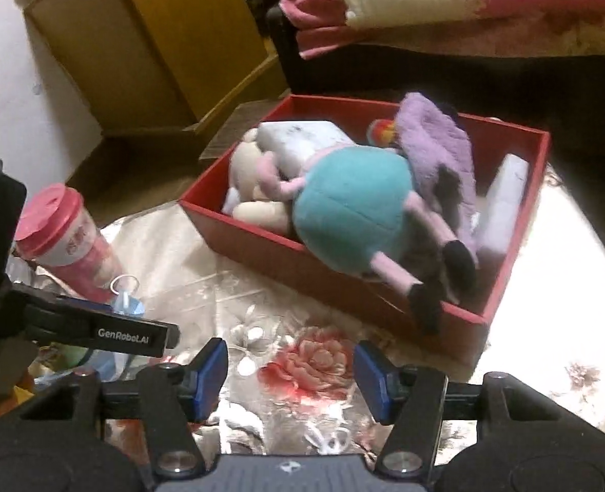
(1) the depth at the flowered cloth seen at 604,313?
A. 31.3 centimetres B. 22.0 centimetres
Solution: B
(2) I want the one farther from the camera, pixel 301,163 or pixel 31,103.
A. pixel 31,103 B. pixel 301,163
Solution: A
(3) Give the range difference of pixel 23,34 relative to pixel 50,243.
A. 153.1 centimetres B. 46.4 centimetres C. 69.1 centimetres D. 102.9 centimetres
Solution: B
